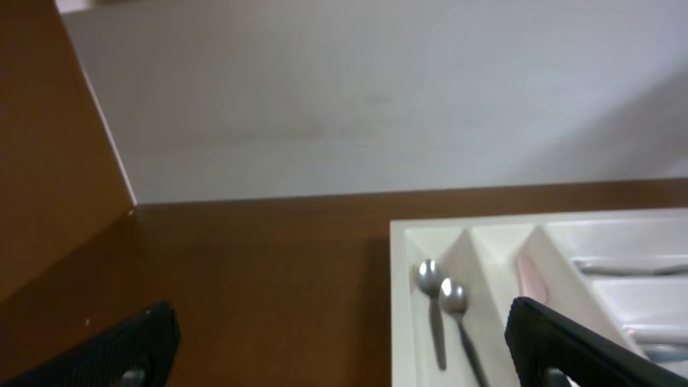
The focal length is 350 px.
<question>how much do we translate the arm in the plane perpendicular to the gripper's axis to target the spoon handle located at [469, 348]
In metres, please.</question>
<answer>0.115 meters right / 0.197 meters down</answer>
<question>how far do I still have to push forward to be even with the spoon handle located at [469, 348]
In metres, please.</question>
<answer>approximately 0.155 meters</answer>
